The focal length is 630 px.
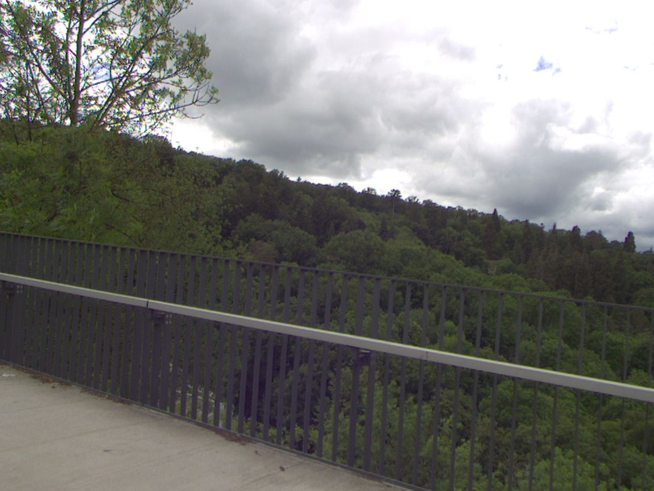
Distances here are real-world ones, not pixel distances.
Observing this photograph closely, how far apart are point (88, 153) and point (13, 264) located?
86.2 inches

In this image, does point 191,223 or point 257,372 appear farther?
point 191,223

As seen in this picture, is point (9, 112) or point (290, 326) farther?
point (9, 112)

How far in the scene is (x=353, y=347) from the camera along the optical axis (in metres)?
4.11

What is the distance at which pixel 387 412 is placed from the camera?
117ft

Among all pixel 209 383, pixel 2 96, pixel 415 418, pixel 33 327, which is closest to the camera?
pixel 33 327

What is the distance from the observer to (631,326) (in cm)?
341

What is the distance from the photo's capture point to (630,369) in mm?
3593

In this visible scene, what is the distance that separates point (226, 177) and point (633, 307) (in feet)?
32.7

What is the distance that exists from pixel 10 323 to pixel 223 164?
259 inches

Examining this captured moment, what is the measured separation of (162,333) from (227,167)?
7.42 metres

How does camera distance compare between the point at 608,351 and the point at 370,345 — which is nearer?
the point at 608,351

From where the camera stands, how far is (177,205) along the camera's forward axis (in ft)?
41.2

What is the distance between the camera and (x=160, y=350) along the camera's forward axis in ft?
17.2

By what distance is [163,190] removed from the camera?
1195cm

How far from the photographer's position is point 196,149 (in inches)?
479

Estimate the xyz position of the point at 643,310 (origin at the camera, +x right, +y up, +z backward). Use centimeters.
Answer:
(173, -35, -348)

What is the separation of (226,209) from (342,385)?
28.5ft

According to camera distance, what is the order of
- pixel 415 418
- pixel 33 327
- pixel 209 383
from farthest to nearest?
pixel 415 418
pixel 209 383
pixel 33 327

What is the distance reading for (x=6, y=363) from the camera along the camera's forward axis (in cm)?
629

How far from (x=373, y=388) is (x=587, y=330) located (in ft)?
4.55

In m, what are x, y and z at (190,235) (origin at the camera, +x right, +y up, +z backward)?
(-2.83, 0.20, -13.00)

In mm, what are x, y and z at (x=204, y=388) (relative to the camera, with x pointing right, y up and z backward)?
(-2544, -2837, -12840)
